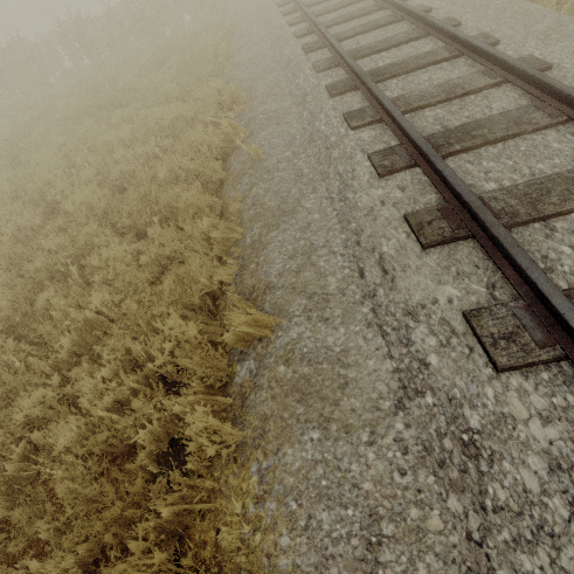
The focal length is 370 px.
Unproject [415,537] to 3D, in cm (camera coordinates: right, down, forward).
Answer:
(70, 138, 209)

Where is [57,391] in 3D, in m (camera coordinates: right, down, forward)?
(-2.29, 1.04, 3.61)

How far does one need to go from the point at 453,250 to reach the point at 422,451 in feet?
5.46

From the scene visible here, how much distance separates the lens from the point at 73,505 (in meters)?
2.86

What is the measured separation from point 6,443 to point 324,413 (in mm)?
3135

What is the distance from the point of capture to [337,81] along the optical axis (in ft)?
20.0

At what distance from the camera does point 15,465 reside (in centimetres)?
321

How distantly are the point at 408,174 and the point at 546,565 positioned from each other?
3.37 metres

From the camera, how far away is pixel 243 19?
11.9 m

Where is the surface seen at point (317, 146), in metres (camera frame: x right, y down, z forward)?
(0.40, -1.91, 5.15)

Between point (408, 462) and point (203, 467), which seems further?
point (203, 467)

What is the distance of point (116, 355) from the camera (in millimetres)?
3852

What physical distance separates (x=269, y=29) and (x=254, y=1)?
473 cm

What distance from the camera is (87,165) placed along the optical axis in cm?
742

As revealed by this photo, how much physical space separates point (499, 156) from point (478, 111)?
1.00 m

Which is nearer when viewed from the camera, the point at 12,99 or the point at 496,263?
the point at 496,263

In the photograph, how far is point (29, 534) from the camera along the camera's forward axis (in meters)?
2.87

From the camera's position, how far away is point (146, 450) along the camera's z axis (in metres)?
3.15

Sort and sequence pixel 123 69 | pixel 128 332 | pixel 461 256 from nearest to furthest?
1. pixel 461 256
2. pixel 128 332
3. pixel 123 69

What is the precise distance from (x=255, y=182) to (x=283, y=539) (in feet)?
13.6

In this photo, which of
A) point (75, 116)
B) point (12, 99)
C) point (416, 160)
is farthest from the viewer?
point (12, 99)

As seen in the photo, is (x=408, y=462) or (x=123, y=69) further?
(x=123, y=69)

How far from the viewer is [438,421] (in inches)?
94.8
